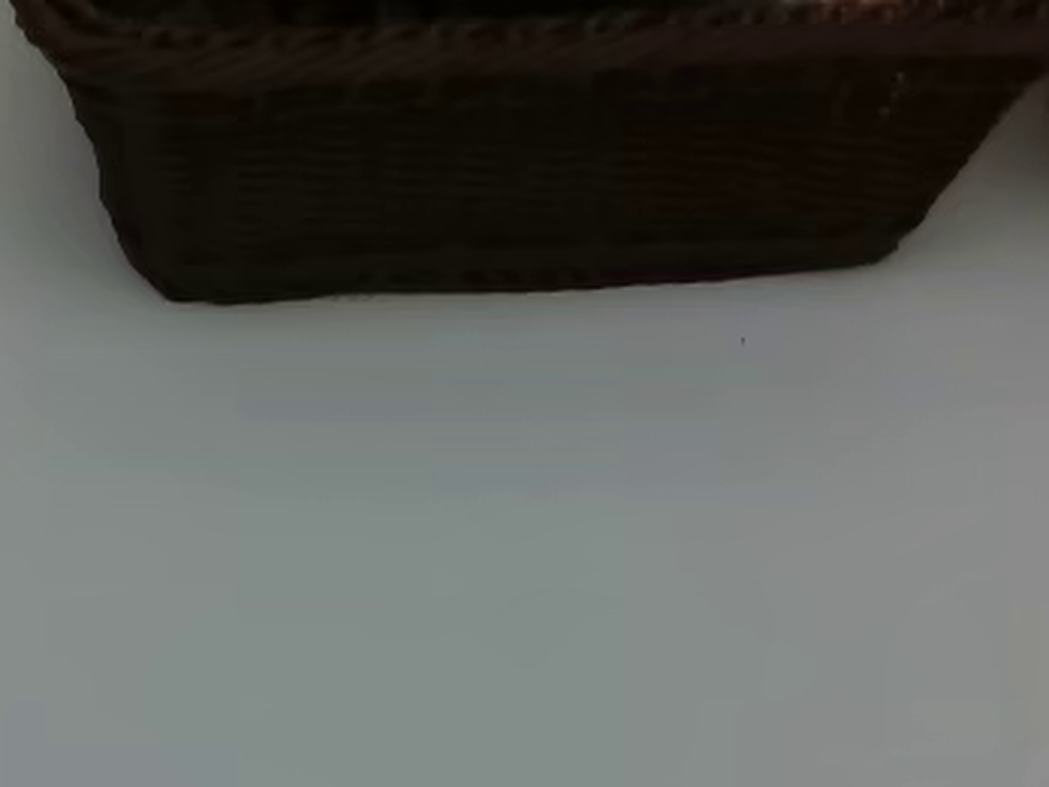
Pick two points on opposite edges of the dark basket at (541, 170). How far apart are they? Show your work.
True size ~ 25.3 cm
Opposite edges: (76, 116), (1002, 116)
Size in the image = 1002 - 76 = 926 px
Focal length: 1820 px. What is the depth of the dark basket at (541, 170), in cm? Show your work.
Distance from the camera = focal length * true size / size in the image = 1820 * 25.3 / 926 = 49.7 cm
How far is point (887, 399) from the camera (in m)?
0.53
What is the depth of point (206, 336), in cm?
52.8
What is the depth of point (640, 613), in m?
0.48
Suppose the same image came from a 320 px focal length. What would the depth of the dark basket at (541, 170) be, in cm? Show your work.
Distance from the camera = focal length * true size / size in the image = 320 * 25.3 / 926 = 8.7 cm
